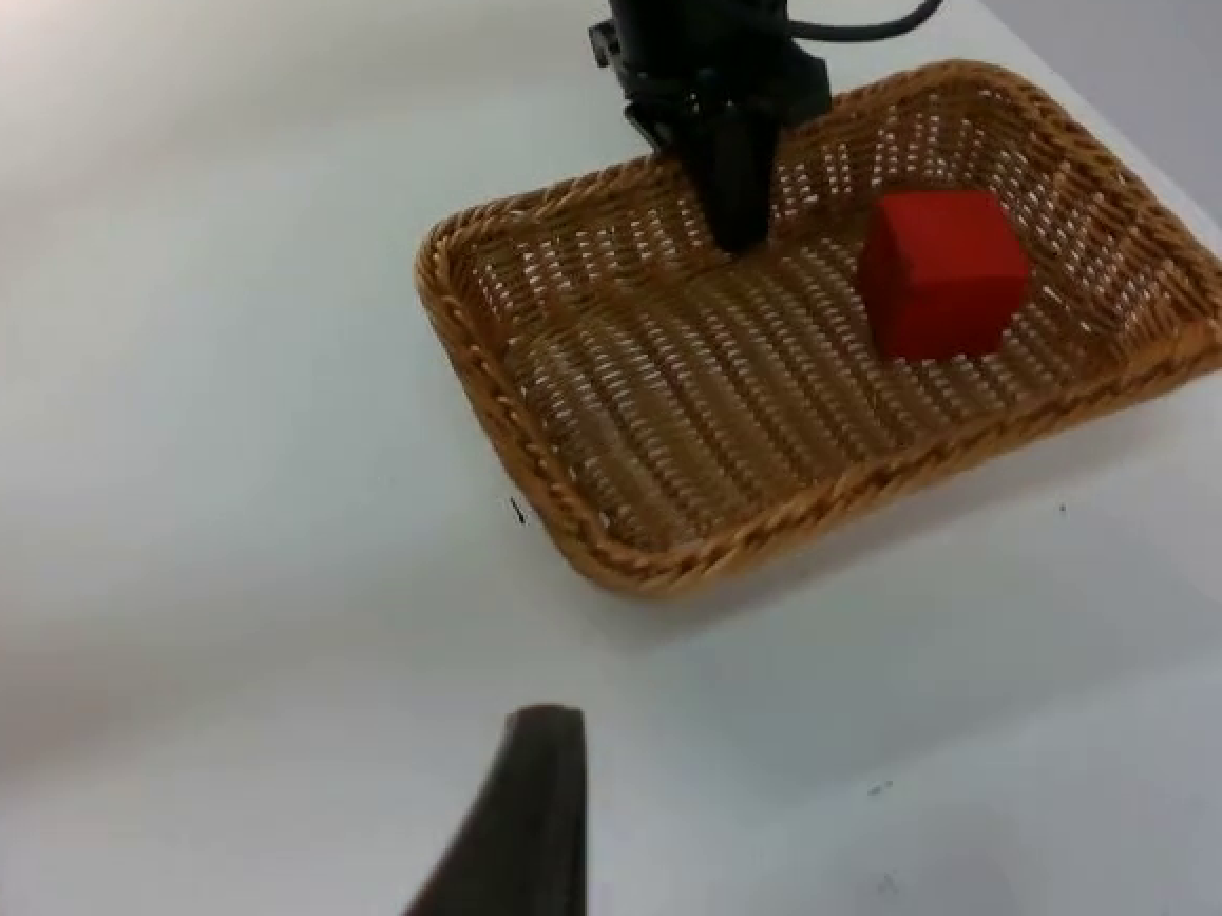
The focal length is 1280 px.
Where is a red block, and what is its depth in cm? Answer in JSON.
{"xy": [942, 273], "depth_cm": 57.1}
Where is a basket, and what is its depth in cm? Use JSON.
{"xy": [689, 404], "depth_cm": 58.9}
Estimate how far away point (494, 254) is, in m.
0.572
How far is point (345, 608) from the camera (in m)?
0.526
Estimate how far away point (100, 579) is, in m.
0.522
